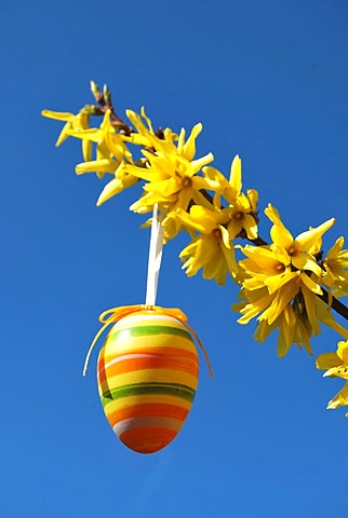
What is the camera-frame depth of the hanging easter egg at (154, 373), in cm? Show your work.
Edges: (147, 311), (147, 454)
Real size parallel to the image plane: about 5.7 cm
Size in the image = 454 - 311 = 143 px
Focal length: about 1170 px
Distance from the camera = focal length * real size / size in the image = 1170 * 5.7 / 143 = 46.6 cm
